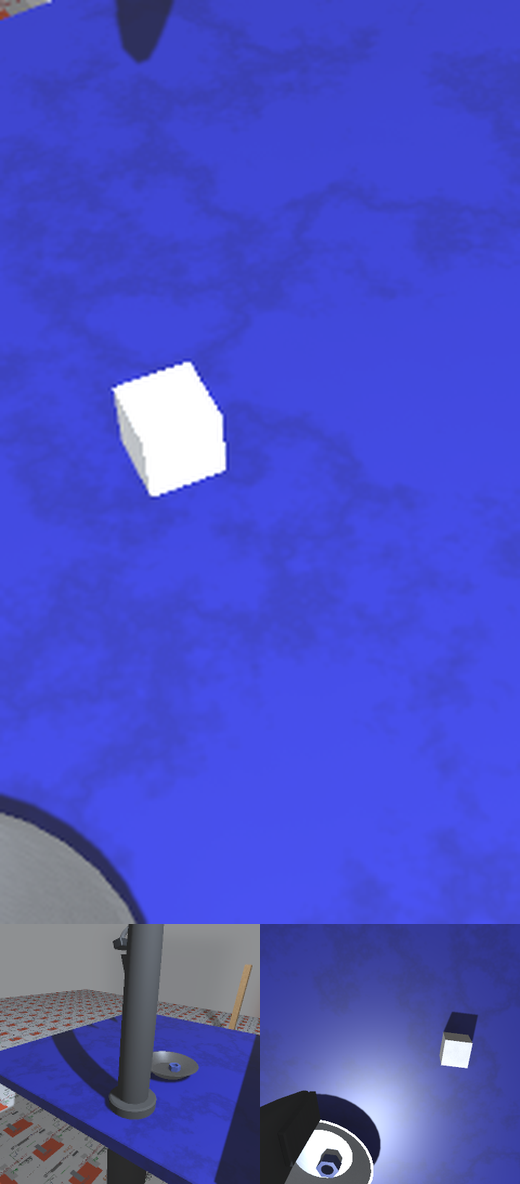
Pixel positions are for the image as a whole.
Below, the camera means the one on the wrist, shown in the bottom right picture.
### Would you need to slide right to line up with the cube at (455, 1050)?
Yes.

### What is the Euclidean distance from the gripper fingertips to the nut at (327, 1169)?
About 12.2 inches.

### The plate at (333, 1145): does the gripper go up or down in its camera picture to point straight at it?
Down.

### Given the gripper's current pointing direction, how far ahead of the fingertips is the cube at (455, 1050)?
About 6.4 inches.

### Relative to where the hand is now, is the plate at (333, 1145) left or right?
Left.

### How much further along its pointing direction must the tool tip go to reach the level of the plate at (333, 1145)?
About 7.2 inches.

